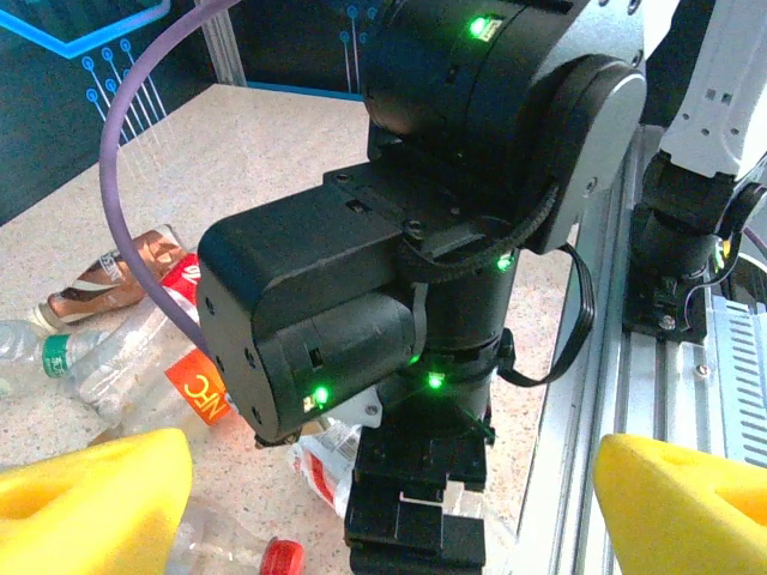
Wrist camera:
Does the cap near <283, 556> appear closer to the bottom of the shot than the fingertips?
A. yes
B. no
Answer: A
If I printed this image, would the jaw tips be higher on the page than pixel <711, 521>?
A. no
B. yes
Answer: B
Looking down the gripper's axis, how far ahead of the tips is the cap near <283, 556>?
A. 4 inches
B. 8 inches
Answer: A
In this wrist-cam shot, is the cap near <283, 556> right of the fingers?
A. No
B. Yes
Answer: A
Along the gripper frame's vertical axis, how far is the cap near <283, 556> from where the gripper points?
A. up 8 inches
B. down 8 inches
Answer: B
